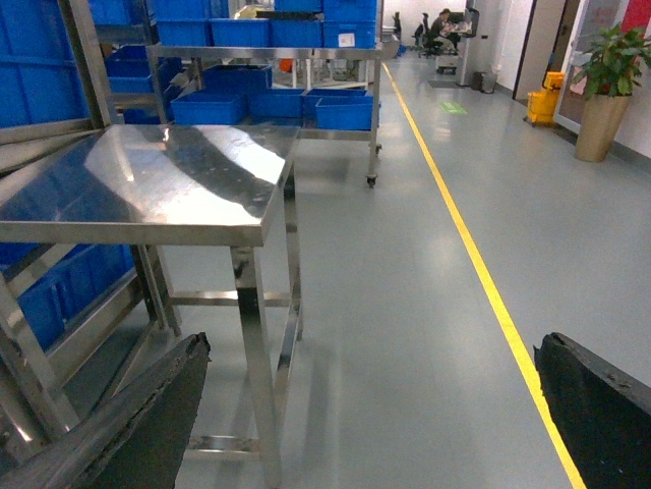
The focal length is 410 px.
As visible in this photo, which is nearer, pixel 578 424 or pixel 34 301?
pixel 578 424

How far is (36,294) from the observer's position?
102.0 centimetres

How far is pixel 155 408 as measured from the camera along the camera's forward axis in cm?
7.4

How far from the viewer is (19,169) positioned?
84.7cm

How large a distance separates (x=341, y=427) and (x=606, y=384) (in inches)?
48.21

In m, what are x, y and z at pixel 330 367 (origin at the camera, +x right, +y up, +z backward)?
(-0.009, -0.390, -1.409)

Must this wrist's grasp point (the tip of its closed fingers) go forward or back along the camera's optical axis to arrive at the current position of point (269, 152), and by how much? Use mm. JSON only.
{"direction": "forward", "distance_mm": 850}

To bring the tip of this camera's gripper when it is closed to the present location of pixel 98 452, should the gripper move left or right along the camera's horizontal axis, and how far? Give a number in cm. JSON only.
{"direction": "left", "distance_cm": 4.5}

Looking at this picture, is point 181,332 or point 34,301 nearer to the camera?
point 34,301

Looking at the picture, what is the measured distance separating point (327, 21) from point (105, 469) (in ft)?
9.38

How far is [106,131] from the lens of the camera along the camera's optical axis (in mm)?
1096

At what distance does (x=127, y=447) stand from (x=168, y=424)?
0.54 inches

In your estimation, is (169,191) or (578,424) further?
(169,191)

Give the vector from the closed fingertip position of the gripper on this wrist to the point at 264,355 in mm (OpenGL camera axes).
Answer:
(-137, -168, -671)

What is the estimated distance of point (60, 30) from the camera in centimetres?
105.2

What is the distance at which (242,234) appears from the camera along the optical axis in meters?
0.62

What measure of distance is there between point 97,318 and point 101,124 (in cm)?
55.9

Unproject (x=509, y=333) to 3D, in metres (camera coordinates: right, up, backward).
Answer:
(0.676, -0.305, -1.562)

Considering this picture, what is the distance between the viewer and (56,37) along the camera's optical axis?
104.2cm

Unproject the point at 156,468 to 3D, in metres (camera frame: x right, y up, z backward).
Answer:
(-0.033, -0.040, -0.076)

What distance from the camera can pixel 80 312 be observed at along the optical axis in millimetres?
1221

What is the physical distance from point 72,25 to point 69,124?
23.9 centimetres

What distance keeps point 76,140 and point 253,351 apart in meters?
0.73

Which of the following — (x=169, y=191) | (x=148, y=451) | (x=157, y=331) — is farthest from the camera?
(x=157, y=331)

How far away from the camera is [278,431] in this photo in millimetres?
948

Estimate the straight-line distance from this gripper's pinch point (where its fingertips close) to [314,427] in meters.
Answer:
1.21

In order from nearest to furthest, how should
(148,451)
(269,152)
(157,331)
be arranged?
(148,451), (269,152), (157,331)
